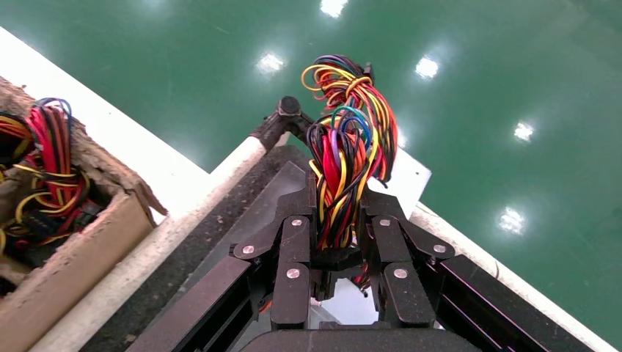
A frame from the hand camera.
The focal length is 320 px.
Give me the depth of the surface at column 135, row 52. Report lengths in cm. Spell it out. one hundred forty-three centimetres
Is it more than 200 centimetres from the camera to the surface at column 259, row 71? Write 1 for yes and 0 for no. 0
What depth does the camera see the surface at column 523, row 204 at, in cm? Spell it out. one hundred forty-nine centimetres
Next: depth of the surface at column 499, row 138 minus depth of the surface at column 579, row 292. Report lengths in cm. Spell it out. twenty-seven centimetres
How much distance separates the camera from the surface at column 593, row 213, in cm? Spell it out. one hundred fifty-four centimetres
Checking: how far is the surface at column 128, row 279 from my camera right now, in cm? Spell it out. twenty-eight centimetres
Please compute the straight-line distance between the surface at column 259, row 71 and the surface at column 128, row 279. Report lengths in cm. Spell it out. one hundred forty-four centimetres
